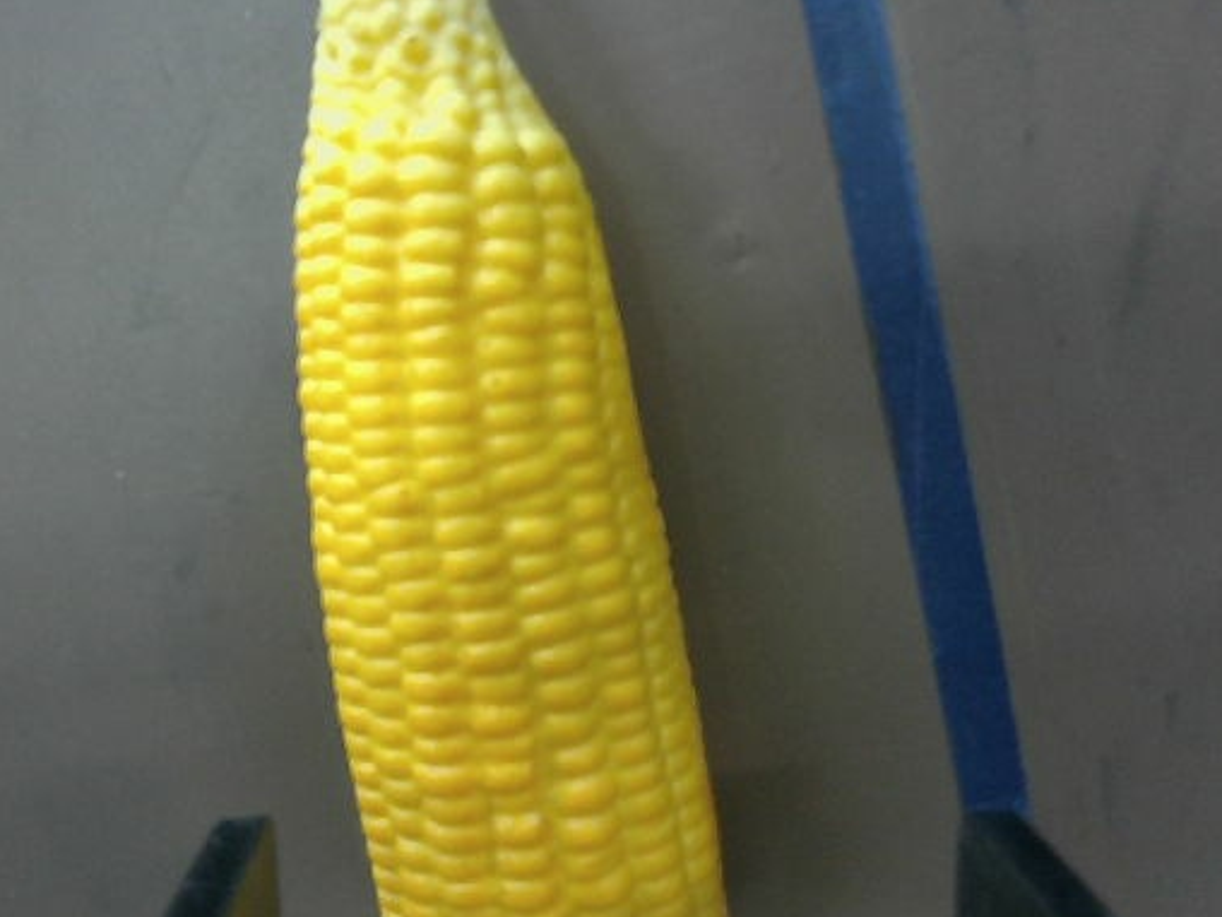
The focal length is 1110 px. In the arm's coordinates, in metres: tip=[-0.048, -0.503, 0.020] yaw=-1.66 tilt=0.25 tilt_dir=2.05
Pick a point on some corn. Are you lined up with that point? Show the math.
Corn: pixel (511, 677)
Where the gripper would land: (607, 839)
Gap right in the picture ≈ -0.008 m
Gap up in the picture ≈ 0.036 m
Picture right, in the arm's axes = (cos(yaw), sin(yaw)) = (cos(-1.66), sin(-1.66)) = (-0.089, -0.996)
Picture up, in the arm's axes = (-sin(yaw), cos(yaw)) = (0.996, -0.089)
Move = gap right * picture right + gap up * picture up = -0.008 * (-0.089, -0.996) + 0.036 * (0.996, -0.089) = (0.037, 0.005) m
New position = tip + move = (-0.048, -0.503) + (0.037, 0.005) = (-0.011, -0.498) m
Distance to move = sqrt(0.037^2 + 0.005^2) = 0.037 m
Lined up (within 0.02 m)? 0.037 >= 0.02, so no
